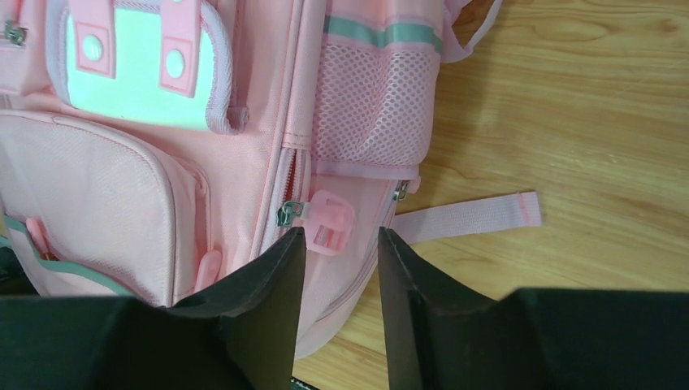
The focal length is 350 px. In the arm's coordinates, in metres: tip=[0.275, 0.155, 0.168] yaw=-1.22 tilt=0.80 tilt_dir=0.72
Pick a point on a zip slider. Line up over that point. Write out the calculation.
Zip slider: at (326, 214)
Where the gripper would land: (370, 208)
Offset right in the picture ≈ -0.019 m
Offset up in the picture ≈ 0.000 m
Picture right, in the arm's axes = (cos(yaw), sin(yaw)) = (cos(-1.22), sin(-1.22)) = (0.344, -0.939)
Picture up, in the arm's axes = (-sin(yaw), cos(yaw)) = (0.939, 0.344)
Move = offset right * picture right + offset up * picture up = -0.019 * (0.344, -0.939) + 0.000 * (0.939, 0.344) = (-0.007, 0.018) m
New position = tip + move = (0.275, 0.155) + (-0.007, 0.018) = (0.268, 0.173) m
Length of the move = sqrt((-0.007)^2 + 0.018^2) = 0.019 m
Already lined up (within 0.02 m)? 0.019 < 0.02, so yes
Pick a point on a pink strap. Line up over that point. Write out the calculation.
Pink strap: at (494, 214)
Where the gripper would land: (370, 208)
Offset right in the picture ≈ 0.074 m
Offset up in the picture ≈ -0.016 m
Picture right, in the arm's axes = (cos(yaw), sin(yaw)) = (cos(-1.22), sin(-1.22)) = (0.344, -0.939)
Picture up, in the arm's axes = (-sin(yaw), cos(yaw)) = (0.939, 0.344)
Move = offset right * picture right + offset up * picture up = 0.074 * (0.344, -0.939) + (-0.016) * (0.939, 0.344) = (0.010, -0.075) m
New position = tip + move = (0.275, 0.155) + (0.010, -0.075) = (0.285, 0.080) m
Length of the move = sqrt(0.010^2 + (-0.075)^2) = 0.076 m
Already lined up (within 0.02 m)? 0.076 >= 0.02, so no
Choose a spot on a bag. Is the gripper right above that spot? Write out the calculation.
Bag: at (211, 136)
Where the gripper would land: (370, 208)
Offset right in the picture ≈ -0.072 m
Offset up in the picture ≈ 0.043 m
Picture right, in the arm's axes = (cos(yaw), sin(yaw)) = (cos(-1.22), sin(-1.22)) = (0.344, -0.939)
Picture up, in the arm's axes = (-sin(yaw), cos(yaw)) = (0.939, 0.344)
Move = offset right * picture right + offset up * picture up = -0.072 * (0.344, -0.939) + 0.043 * (0.939, 0.344) = (0.016, 0.082) m
New position = tip + move = (0.275, 0.155) + (0.016, 0.082) = (0.291, 0.237) m
Length of the move = sqrt(0.016^2 + 0.082^2) = 0.084 m
Lined up (within 0.02 m)? 0.084 >= 0.02, so no
